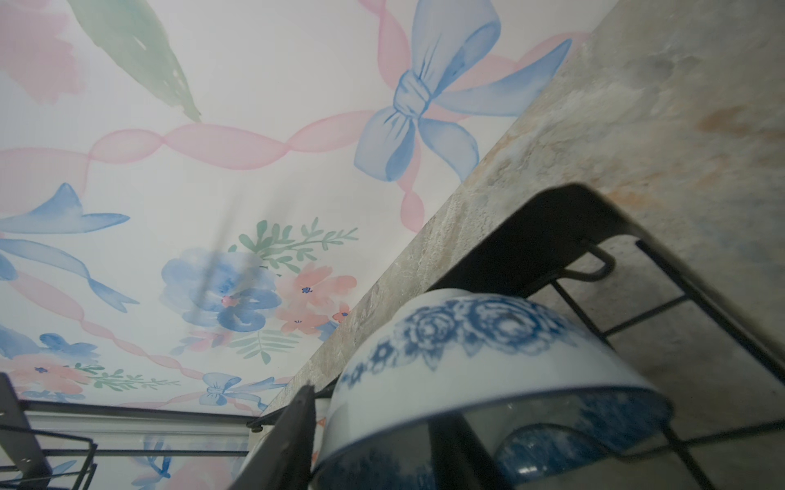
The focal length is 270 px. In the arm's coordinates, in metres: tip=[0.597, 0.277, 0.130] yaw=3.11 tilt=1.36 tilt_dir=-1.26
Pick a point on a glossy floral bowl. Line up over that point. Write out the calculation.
Glossy floral bowl: pixel (479, 364)
Spot straight below the gripper: (368, 402)
Error right in the picture ≈ 0.046 m
Error up in the picture ≈ -0.001 m
Picture right, in the arm's axes = (cos(yaw), sin(yaw)) = (cos(3.11), sin(3.11)) = (-1.000, 0.032)
Picture up, in the arm's axes = (-sin(yaw), cos(yaw)) = (-0.032, -1.000)
Move = error right × picture right + error up × picture up = 0.046 × (-1.000, 0.032) + (-0.001) × (-0.032, -1.000) = (-0.046, 0.002) m
Target = tip + move = (0.597, 0.277) + (-0.046, 0.002) = (0.551, 0.279) m
Length of the move = √((-0.046)² + 0.002²) = 0.046 m
Already lined up (within 0.02 m)? 0.046 ≥ 0.02, so no
